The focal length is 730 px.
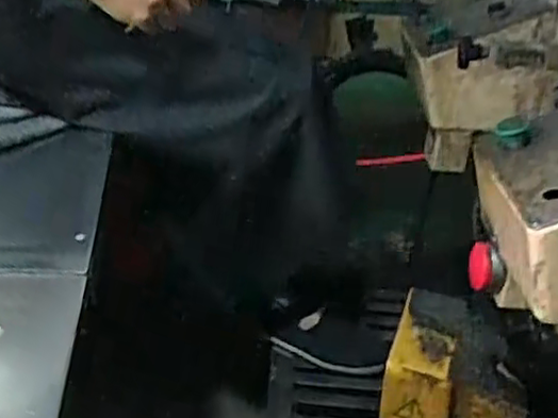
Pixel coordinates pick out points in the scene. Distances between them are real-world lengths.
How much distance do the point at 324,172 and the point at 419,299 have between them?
0.932ft

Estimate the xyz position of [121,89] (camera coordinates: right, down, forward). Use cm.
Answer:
(-24.0, -18.2, 110.7)

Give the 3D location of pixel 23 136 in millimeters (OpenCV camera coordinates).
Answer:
(-338, -96, 950)

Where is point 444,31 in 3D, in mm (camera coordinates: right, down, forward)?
(295, -317, 1344)

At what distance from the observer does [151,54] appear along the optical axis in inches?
41.53

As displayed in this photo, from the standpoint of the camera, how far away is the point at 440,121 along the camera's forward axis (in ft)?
4.576

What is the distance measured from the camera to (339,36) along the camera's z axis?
1734 mm

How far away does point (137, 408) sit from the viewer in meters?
1.209

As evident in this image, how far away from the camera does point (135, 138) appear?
1.226m

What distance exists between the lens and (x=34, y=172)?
0.922 metres

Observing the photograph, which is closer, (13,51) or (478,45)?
(13,51)

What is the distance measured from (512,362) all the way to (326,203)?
0.445 meters

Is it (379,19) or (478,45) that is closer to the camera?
(478,45)

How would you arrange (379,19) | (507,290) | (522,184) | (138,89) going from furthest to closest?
(379,19) > (138,89) > (507,290) > (522,184)

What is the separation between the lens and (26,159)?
935 millimetres

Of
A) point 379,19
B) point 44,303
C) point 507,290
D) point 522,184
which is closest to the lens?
point 44,303

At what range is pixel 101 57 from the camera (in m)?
1.069

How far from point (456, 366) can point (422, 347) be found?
0.193ft

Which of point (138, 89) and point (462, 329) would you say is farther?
point (462, 329)

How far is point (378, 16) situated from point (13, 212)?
1.139 metres

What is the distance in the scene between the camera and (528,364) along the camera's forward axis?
1.297 meters

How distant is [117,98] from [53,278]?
47.6cm

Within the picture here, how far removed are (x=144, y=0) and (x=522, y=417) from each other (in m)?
0.838
